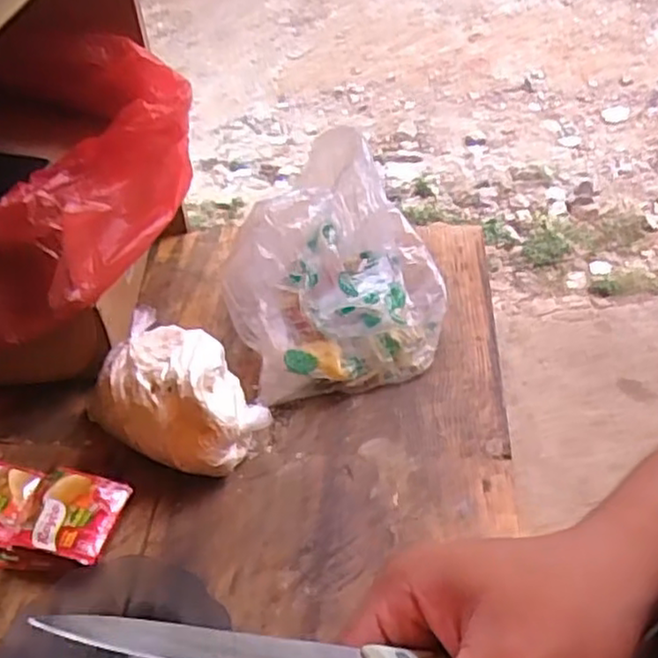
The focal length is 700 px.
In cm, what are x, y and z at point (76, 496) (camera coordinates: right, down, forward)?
(-22.5, 14.9, 62.5)

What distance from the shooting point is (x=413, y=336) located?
29.31 inches

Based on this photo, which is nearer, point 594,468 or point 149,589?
point 149,589

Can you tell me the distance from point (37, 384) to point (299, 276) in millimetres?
290

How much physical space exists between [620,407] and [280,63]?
186.5 centimetres

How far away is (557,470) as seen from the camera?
1.540m

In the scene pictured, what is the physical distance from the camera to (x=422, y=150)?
8.230 ft

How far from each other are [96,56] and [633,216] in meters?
1.888

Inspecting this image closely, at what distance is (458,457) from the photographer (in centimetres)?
67.1

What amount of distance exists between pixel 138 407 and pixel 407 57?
247.1cm

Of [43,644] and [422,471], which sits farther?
[422,471]

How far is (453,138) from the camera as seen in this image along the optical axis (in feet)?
8.210

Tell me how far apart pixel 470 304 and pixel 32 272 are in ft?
1.525

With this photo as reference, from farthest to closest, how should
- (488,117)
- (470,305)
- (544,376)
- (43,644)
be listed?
(488,117) → (544,376) → (470,305) → (43,644)

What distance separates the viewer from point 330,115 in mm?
2702

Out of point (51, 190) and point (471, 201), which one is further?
point (471, 201)

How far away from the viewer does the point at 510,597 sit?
249 millimetres

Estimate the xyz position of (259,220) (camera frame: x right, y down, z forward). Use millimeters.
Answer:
(-70, -109, 709)

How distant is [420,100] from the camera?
2.654m

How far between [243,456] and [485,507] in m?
0.233

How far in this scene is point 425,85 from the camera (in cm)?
267.9

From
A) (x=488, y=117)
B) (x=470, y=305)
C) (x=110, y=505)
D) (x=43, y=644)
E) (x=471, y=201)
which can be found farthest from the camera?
(x=488, y=117)

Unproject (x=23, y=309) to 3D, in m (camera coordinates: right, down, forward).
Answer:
(-0.278, -0.018, 0.638)
